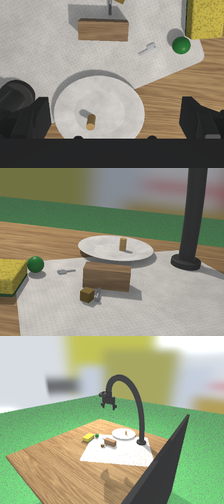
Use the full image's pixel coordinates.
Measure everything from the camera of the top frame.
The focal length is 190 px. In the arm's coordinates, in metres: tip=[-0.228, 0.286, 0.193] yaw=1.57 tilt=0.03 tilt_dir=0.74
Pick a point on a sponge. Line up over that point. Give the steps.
Sponge: pixel (205, 12)
Going straight down, the gripper lands at: (112, 32)
Offset right in the picture ≈ 0.204 m
Offset up in the picture ≈ 0.041 m
Picture right, in the arm's axes = (cos(yaw), sin(yaw)) = (cos(1.57), sin(1.57)) = (0.001, 1.000)
Picture up, in the arm's axes = (-sin(yaw), cos(yaw)) = (-1.000, 0.001)
Move = offset right × picture right + offset up × picture up = 0.204 × (0.001, 1.000) + 0.041 × (-1.000, 0.001) = (-0.041, 0.204) m
New position = tip + move = (-0.228, 0.286) + (-0.041, 0.204) = (-0.269, 0.490) m
Length of the move = √((-0.041)² + 0.204²) = 0.208 m
Lined up to begin with (within 0.02 m)? 0.208 ≥ 0.02, so no
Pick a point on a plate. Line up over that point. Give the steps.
Plate: pixel (102, 103)
Going straight down, the gripper lands at: (112, 32)
Offset right in the picture ≈ -0.027 m
Offset up in the picture ≈ -0.205 m
Picture right, in the arm's axes = (cos(yaw), sin(yaw)) = (cos(1.57), sin(1.57)) = (0.001, 1.000)
Picture up, in the arm's axes = (-sin(yaw), cos(yaw)) = (-1.000, 0.001)
Move = offset right × picture right + offset up × picture up = -0.027 × (0.001, 1.000) + (-0.205) × (-1.000, 0.001) = (0.205, -0.027) m
New position = tip + move = (-0.228, 0.286) + (0.205, -0.027) = (-0.023, 0.259) m
Length of the move = √(0.205² + (-0.027)²) = 0.207 m
Lined up to begin with (within 0.02 m)? 0.207 ≥ 0.02, so no
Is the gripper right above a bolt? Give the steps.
Bolt: pixel (109, 2)
Going straight down, the gripper lands at: (112, 32)
Offset right in the picture ≈ -0.004 m
Offset up in the picture ≈ 0.061 m
Picture right, in the arm's axes = (cos(yaw), sin(yaw)) = (cos(1.57), sin(1.57)) = (0.001, 1.000)
Picture up, in the arm's axes = (-sin(yaw), cos(yaw)) = (-1.000, 0.001)
Move = offset right × picture right + offset up × picture up = -0.004 × (0.001, 1.000) + 0.061 × (-1.000, 0.001) = (-0.061, -0.004) m
New position = tip + move = (-0.228, 0.286) + (-0.061, -0.004) = (-0.289, 0.282) m
Length of the move = √((-0.061)² + (-0.004)²) = 0.061 m
Lined up (within 0.02 m)? 0.061 ≥ 0.02, so no
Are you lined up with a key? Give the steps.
Key: pixel (149, 49)
Going straight down, the gripper lands at: (112, 32)
Offset right in the picture ≈ 0.094 m
Offset up in the picture ≈ -0.052 m
Picture right, in the arm's axes = (cos(yaw), sin(yaw)) = (cos(1.57), sin(1.57)) = (0.001, 1.000)
Picture up, in the arm's axes = (-sin(yaw), cos(yaw)) = (-1.000, 0.001)
Move = offset right × picture right + offset up × picture up = 0.094 × (0.001, 1.000) + (-0.052) × (-1.000, 0.001) = (0.052, 0.094) m
New position = tip + move = (-0.228, 0.286) + (0.052, 0.094) = (-0.176, 0.380) m
Length of the move = √(0.052² + 0.094²) = 0.107 m
Lined up (within 0.02 m)? 0.107 ≥ 0.02, so no
